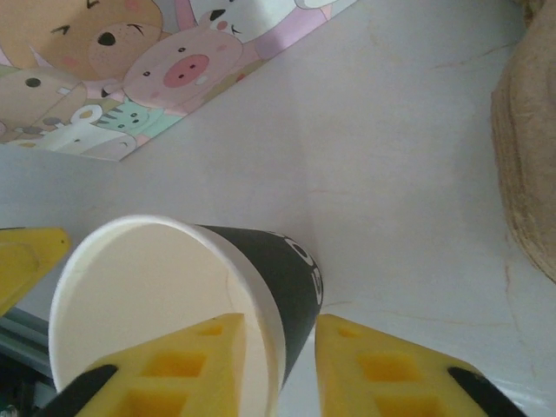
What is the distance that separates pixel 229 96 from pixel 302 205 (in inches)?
3.39

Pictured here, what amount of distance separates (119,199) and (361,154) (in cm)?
18.0

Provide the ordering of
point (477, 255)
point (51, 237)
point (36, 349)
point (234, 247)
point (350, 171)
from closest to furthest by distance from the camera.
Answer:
point (234, 247), point (477, 255), point (350, 171), point (51, 237), point (36, 349)

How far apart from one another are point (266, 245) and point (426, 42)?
135mm

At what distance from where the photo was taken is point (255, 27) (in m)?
0.179

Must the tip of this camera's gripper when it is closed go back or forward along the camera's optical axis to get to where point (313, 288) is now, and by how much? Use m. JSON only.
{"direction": "forward", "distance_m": 0.074}

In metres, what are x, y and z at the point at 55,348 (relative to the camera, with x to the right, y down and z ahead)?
(-0.078, 0.050, 0.120)

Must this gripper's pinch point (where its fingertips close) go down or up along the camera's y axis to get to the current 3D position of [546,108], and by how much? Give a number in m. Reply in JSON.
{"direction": "up", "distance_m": 0.060}

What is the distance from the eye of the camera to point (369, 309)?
0.186m

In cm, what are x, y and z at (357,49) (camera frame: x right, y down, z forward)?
(4.5, -8.9, 18.9)

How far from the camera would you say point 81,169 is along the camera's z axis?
272mm

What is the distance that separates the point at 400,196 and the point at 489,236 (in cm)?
4.5

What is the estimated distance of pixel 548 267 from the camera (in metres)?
0.099

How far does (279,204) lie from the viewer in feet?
0.677

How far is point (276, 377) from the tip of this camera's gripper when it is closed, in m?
0.014

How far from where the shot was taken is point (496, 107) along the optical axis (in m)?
0.116

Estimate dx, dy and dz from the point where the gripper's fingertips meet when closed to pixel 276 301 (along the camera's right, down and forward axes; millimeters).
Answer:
(-1, -4, 16)

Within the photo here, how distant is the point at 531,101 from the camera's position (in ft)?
0.299

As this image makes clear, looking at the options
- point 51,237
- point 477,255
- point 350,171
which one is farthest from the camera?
point 51,237

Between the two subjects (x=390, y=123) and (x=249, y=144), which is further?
(x=249, y=144)

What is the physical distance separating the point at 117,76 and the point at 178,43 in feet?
0.116

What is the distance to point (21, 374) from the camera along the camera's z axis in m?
0.295

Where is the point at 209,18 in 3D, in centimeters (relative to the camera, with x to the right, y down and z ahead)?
(-3.1, -9.0, 16.0)

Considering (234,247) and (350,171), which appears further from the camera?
(350,171)

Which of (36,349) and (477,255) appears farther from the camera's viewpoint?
(36,349)

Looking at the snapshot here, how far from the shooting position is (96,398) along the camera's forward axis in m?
0.055

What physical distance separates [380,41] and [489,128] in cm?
7.2
